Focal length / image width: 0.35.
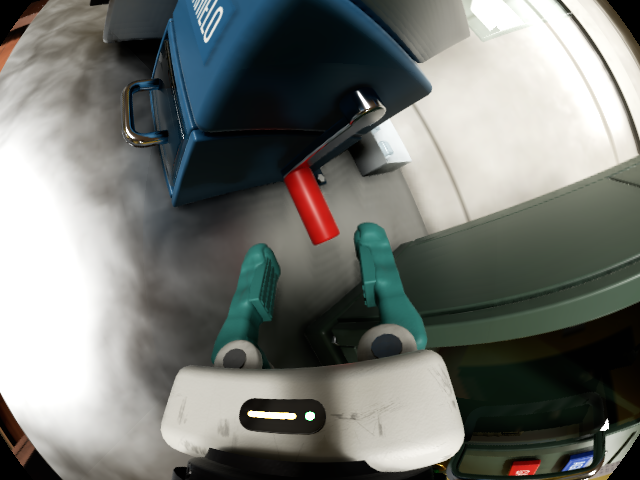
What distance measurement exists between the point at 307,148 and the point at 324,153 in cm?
1.3

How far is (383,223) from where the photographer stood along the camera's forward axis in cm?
34.6

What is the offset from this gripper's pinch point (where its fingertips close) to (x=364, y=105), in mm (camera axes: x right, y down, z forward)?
(26, -77, -21)

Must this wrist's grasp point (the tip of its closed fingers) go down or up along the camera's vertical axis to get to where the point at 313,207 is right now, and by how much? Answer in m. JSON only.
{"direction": "up", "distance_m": 0.029}

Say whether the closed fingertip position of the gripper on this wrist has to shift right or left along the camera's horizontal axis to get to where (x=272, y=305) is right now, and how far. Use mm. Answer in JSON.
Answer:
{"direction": "left", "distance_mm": 20}

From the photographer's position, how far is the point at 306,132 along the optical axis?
0.145 m

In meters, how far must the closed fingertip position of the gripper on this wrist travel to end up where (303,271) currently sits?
0.100

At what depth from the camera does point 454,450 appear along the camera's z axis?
0.023 metres

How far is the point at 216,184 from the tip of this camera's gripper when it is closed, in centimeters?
9.4

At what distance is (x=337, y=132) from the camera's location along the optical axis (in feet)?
0.397

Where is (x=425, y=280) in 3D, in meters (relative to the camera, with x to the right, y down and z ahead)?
(0.090, 0.035, 0.176)

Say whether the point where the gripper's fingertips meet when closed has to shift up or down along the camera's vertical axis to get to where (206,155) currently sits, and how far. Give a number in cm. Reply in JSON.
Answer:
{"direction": "up", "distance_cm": 5.3}

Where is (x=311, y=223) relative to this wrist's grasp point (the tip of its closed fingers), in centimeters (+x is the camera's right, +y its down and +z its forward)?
(-0.3, -1.8, 3.3)

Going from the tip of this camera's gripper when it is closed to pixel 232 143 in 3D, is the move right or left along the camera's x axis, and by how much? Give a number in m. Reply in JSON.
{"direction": "left", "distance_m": 0.046}

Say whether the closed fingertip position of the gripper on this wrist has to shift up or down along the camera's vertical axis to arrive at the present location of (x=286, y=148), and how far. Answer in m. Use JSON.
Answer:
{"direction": "up", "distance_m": 0.072}

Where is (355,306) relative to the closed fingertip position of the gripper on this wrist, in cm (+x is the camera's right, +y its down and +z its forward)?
(3.5, 5.4, 7.4)

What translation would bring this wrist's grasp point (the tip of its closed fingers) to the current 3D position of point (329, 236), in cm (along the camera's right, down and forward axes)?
(0.9, -0.9, 3.2)

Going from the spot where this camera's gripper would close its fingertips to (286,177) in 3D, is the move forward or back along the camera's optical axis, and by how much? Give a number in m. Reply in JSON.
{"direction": "forward", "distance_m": 0.033}

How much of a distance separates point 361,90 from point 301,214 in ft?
0.301
